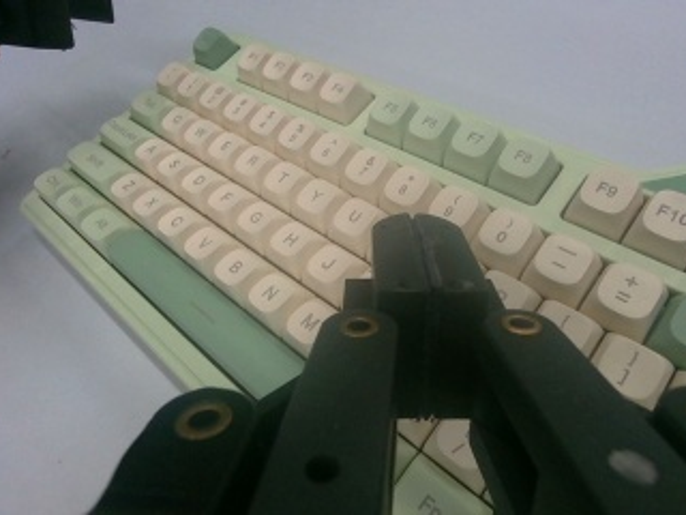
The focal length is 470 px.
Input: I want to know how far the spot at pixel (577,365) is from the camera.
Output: about 63 mm
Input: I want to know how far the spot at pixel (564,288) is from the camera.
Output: about 126 mm
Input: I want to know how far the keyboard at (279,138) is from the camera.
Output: about 192 mm
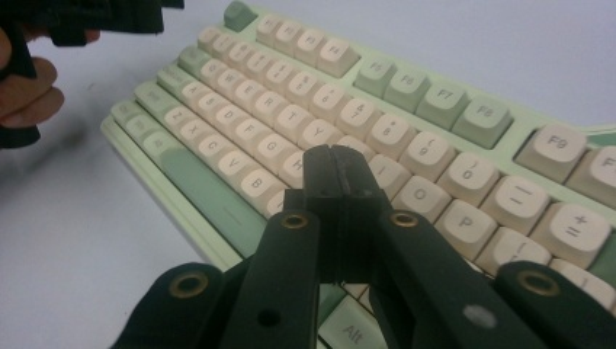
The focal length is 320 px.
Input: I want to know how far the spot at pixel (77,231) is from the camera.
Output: about 193 mm
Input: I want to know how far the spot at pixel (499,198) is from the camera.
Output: about 115 mm
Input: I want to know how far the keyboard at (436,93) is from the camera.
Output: about 142 mm
